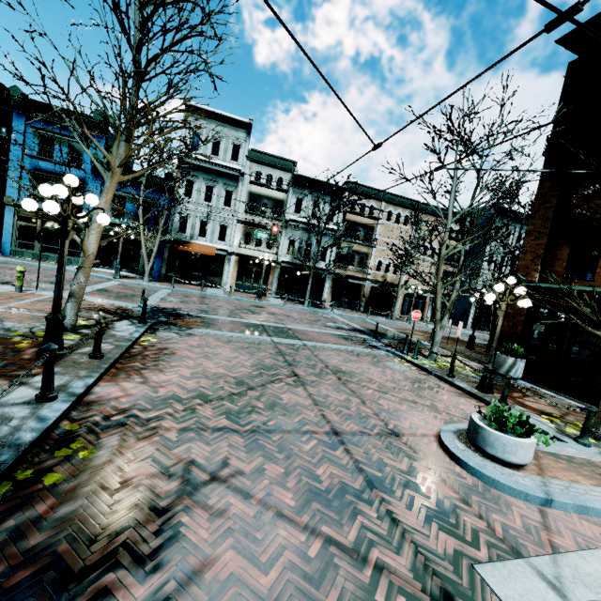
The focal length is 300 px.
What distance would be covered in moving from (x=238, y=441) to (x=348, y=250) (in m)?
15.5

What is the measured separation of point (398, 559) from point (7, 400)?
5.62 meters

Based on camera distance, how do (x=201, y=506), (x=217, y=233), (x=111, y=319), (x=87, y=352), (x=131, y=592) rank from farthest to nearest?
(x=217, y=233)
(x=111, y=319)
(x=87, y=352)
(x=201, y=506)
(x=131, y=592)

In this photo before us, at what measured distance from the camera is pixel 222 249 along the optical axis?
2567cm

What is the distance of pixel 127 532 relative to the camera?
9.50 ft

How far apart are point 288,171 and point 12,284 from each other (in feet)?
68.0

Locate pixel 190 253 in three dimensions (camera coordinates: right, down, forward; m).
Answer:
(-9.70, -4.17, 26.41)

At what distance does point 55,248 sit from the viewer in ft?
74.5

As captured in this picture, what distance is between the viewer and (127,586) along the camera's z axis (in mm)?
2447

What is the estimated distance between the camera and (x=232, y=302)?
20219 mm

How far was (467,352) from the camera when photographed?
16.7 metres

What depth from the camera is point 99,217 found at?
607 centimetres

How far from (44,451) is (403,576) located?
437cm

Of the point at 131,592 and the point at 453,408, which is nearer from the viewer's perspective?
the point at 131,592

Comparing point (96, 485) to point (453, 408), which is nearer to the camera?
point (96, 485)

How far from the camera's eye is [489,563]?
3.29 metres

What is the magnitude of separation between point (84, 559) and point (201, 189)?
26.3 m

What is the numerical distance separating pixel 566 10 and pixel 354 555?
5.13 m

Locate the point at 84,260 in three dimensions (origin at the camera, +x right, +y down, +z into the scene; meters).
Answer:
(-5.55, -1.02, 7.71)

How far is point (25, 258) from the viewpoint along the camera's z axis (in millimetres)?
22078

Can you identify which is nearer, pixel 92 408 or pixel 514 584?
pixel 514 584

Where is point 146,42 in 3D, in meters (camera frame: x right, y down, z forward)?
(-3.39, -5.66, 6.60)

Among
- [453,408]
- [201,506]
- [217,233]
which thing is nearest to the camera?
[201,506]
